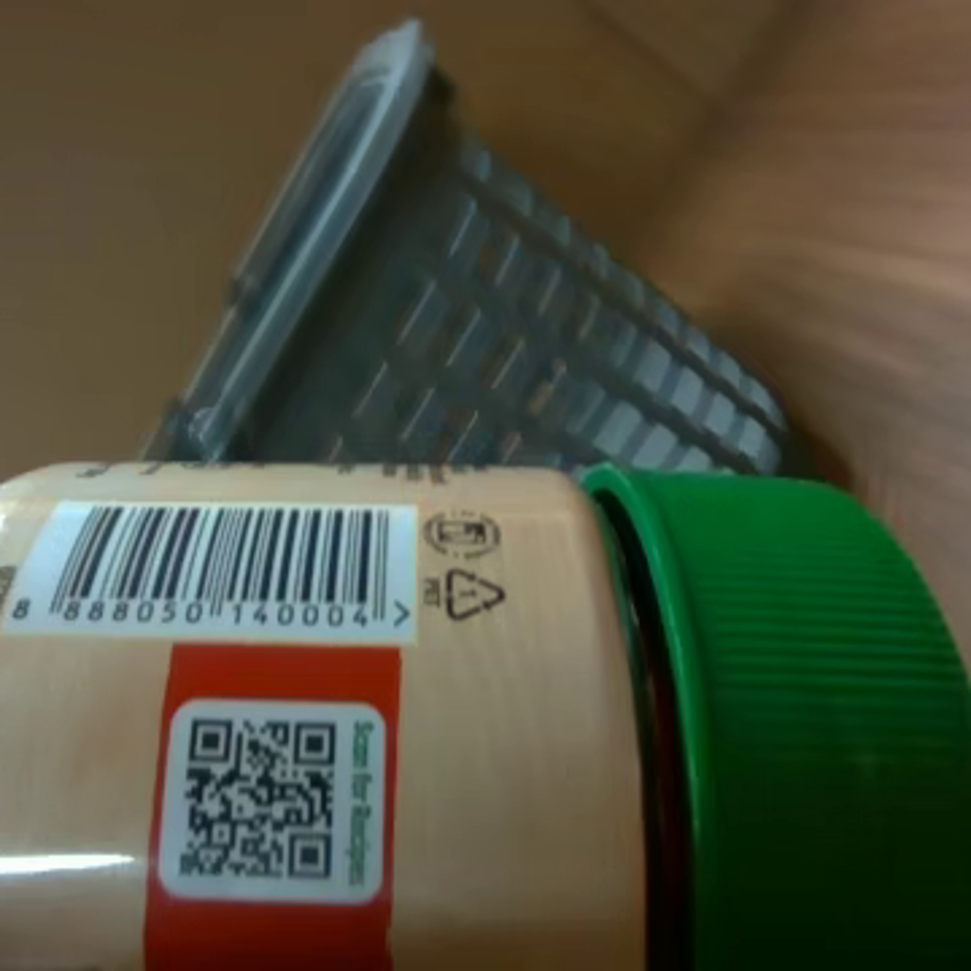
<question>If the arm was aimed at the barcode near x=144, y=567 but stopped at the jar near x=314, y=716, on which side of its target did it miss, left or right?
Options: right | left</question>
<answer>right</answer>
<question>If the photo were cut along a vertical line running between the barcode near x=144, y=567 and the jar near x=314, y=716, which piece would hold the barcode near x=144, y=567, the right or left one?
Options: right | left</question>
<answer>left</answer>
